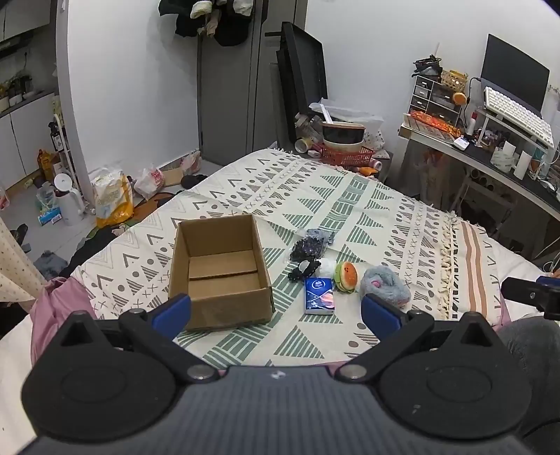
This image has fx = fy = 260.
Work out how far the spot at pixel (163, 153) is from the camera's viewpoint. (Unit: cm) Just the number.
157.5
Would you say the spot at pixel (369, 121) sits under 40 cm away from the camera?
nope
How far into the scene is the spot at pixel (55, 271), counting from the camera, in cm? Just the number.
94.3
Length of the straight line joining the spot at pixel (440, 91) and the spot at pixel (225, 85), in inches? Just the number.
49.7
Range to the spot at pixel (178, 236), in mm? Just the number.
471
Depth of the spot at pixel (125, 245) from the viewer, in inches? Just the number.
21.5
